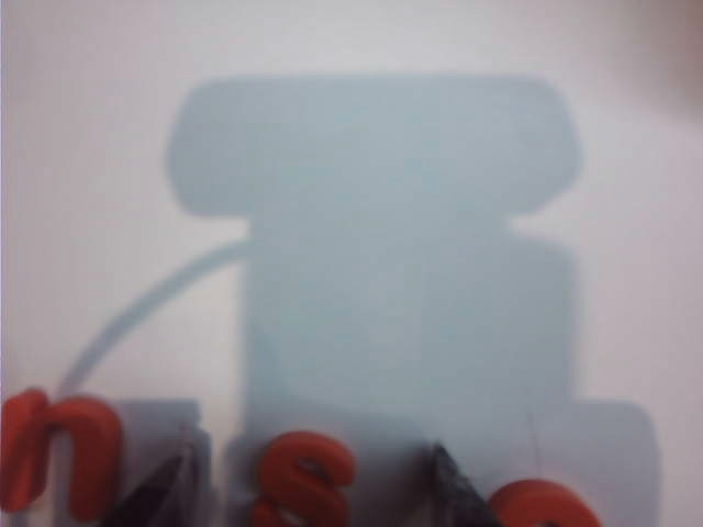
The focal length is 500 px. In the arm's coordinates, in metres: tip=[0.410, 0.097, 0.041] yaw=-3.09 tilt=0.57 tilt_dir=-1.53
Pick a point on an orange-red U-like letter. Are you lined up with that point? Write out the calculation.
Orange-red U-like letter: at (30, 419)
Spot straight below the gripper: (311, 453)
Offset right in the image ≈ -0.056 m
Offset up in the image ≈ 0.005 m
Image right, in the arm's axes = (cos(yaw), sin(yaw)) = (cos(-3.09), sin(-3.09)) = (-0.999, -0.052)
Image up, in the arm's axes = (-sin(yaw), cos(yaw)) = (0.052, -0.999)
Move = offset right · image right + offset up · image up = -0.056 · (-0.999, -0.052) + 0.005 · (0.052, -0.999) = (0.056, -0.002) m
New position = tip + move = (0.410, 0.097) + (0.056, -0.002) = (0.466, 0.095) m
Length of the move = √(0.056² + (-0.002)²) = 0.056 m
Lined up (within 0.02 m)? 0.056 ≥ 0.02, so no
